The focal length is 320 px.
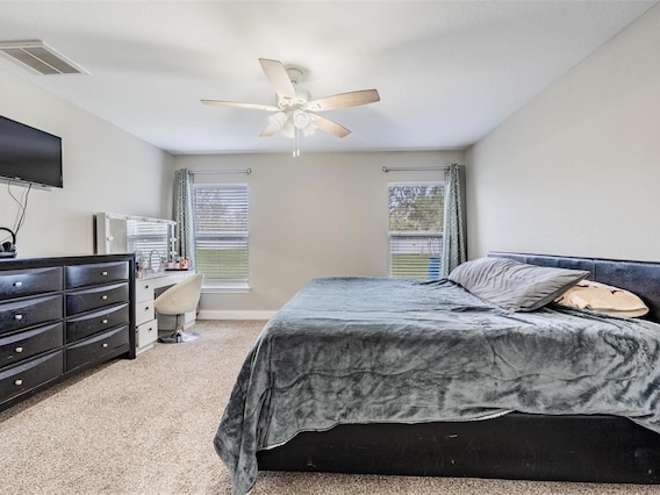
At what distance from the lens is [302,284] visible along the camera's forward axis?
188 inches

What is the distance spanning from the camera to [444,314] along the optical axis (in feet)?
6.05

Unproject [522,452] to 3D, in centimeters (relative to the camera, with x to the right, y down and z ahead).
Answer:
(88, 93, 146)

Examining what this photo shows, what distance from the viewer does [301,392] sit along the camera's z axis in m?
1.49

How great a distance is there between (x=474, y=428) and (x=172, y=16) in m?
2.71

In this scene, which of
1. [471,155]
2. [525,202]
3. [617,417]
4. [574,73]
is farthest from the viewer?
[471,155]

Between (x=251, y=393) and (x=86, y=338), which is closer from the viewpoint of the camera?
(x=251, y=393)

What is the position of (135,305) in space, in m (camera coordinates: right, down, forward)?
(-1.98, 0.59, 3.34)

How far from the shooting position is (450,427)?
1474mm

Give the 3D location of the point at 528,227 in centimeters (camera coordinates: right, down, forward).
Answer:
(190, -19, 307)

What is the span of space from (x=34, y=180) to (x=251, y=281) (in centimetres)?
271

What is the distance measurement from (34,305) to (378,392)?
2.42 meters

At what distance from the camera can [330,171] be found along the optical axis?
4695 mm

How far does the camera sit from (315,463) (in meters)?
1.52

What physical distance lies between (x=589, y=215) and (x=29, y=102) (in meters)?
4.48

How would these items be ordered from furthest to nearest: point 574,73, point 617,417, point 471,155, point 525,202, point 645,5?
point 471,155
point 525,202
point 574,73
point 645,5
point 617,417

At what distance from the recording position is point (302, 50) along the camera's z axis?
2.20 metres

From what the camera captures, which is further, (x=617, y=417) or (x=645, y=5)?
(x=645, y=5)

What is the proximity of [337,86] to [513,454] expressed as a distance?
2.72 meters

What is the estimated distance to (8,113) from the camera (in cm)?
259

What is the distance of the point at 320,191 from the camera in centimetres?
472

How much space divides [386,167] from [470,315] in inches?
125

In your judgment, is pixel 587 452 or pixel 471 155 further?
pixel 471 155
